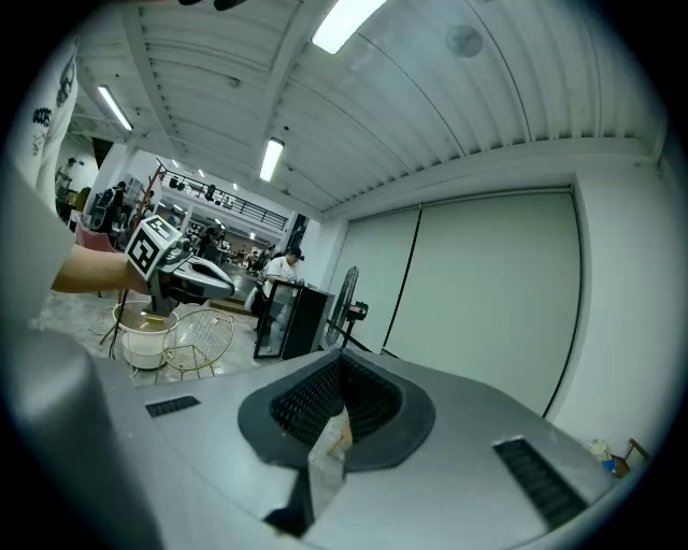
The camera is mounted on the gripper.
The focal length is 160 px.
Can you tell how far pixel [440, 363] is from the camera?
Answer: about 51.1 in
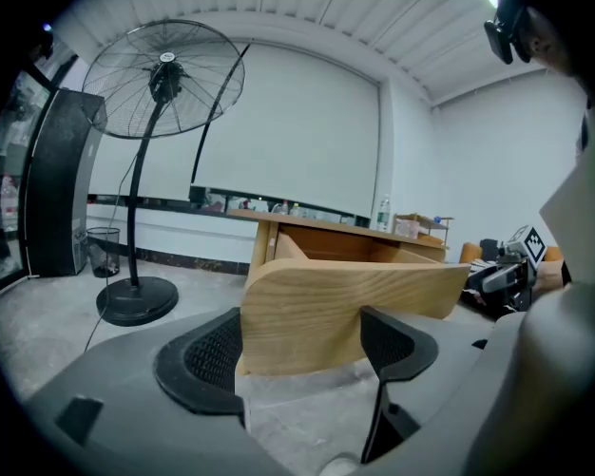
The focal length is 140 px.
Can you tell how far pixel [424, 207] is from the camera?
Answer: about 55.2 in
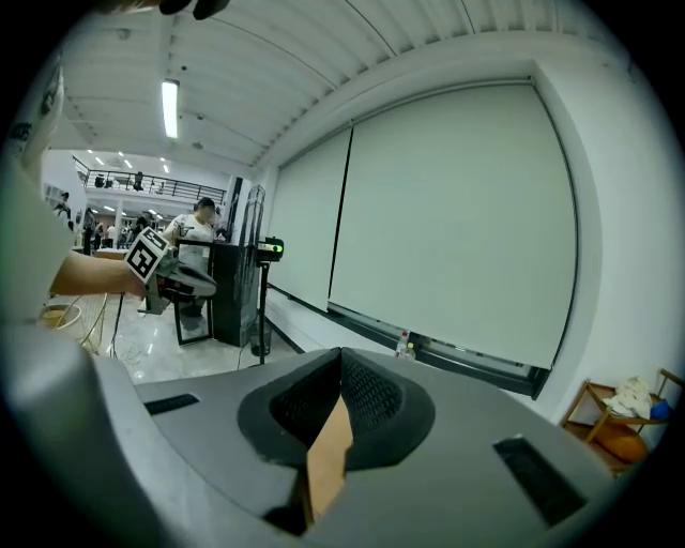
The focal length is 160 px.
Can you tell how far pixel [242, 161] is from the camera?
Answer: about 109.1 in
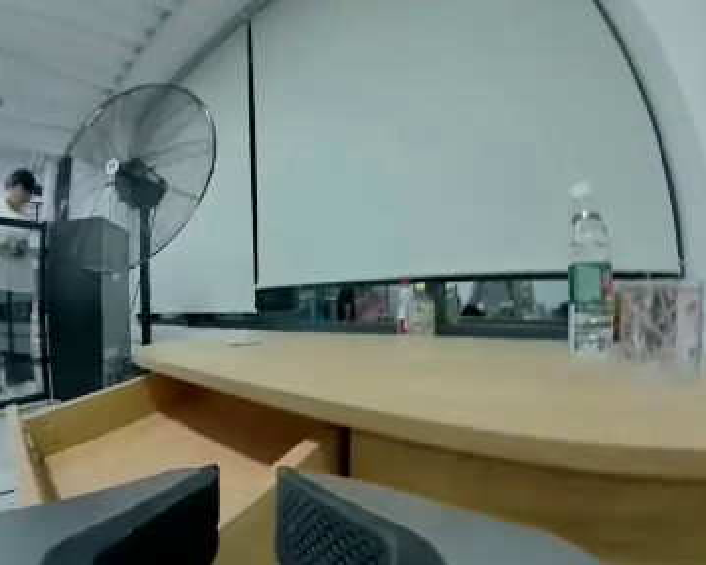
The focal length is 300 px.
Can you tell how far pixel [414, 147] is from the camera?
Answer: about 47.1 in
